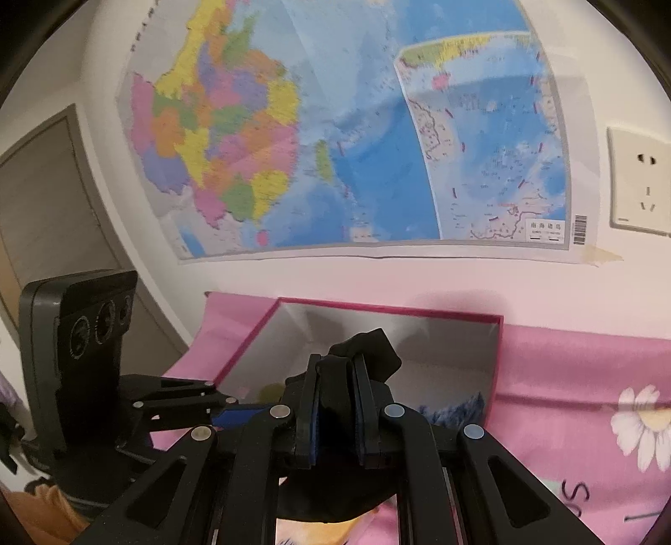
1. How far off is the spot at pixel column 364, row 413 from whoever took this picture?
Approximately 8.2 centimeters.
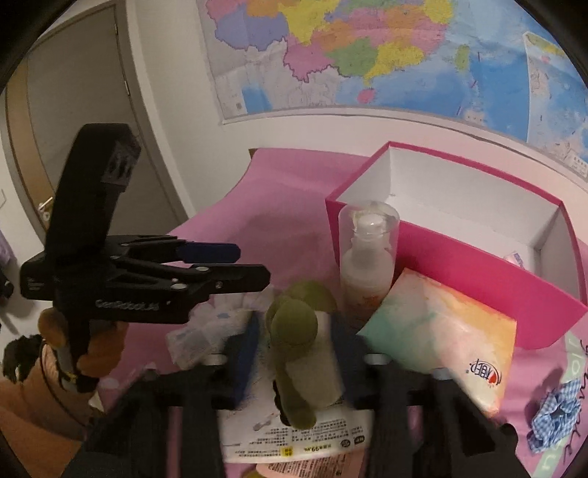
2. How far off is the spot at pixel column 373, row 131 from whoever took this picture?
Approximately 33.7 centimeters.
